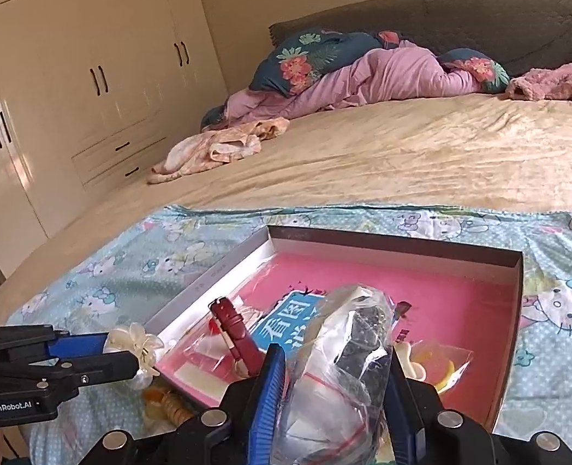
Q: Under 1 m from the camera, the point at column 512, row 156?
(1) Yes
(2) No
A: (1) Yes
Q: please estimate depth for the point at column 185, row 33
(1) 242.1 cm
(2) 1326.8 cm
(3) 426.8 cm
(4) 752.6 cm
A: (1) 242.1 cm
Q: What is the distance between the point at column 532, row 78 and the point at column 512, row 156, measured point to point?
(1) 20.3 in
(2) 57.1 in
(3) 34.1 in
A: (3) 34.1 in
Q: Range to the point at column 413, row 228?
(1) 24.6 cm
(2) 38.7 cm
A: (2) 38.7 cm
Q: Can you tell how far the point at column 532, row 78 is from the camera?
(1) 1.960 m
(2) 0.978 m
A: (2) 0.978 m
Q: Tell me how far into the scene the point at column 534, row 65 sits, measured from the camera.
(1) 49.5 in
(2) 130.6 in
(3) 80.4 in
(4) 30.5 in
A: (1) 49.5 in
